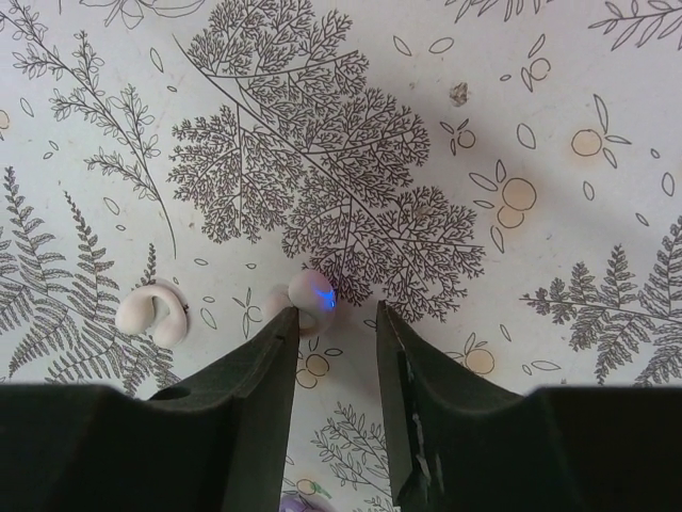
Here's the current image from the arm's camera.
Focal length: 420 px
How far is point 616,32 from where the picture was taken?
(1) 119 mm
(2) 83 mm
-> (1)
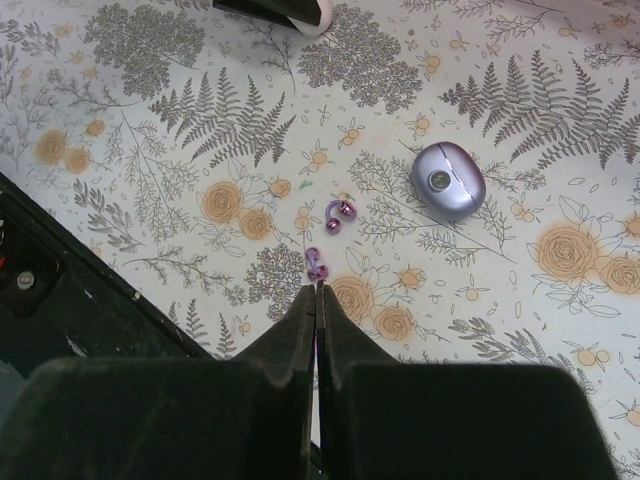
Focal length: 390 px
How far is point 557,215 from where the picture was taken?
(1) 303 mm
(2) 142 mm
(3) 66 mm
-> (1)
